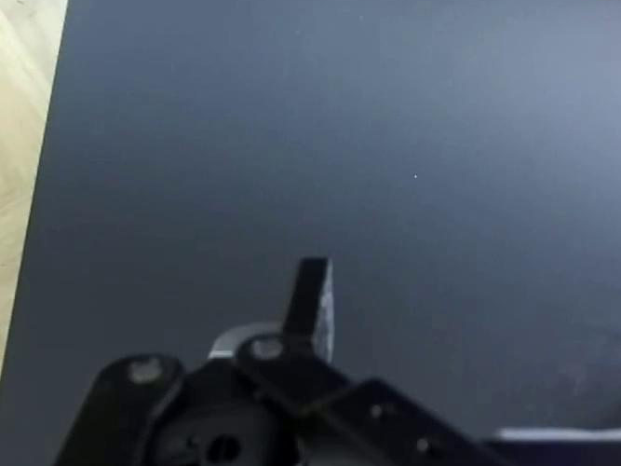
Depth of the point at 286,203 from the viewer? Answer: 67.5 centimetres
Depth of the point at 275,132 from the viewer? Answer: 66.2 centimetres
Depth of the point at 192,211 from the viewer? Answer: 67.9 centimetres
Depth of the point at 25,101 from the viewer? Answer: 145.7 centimetres
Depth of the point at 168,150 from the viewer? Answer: 66.8 centimetres
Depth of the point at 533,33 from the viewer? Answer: 63.7 centimetres
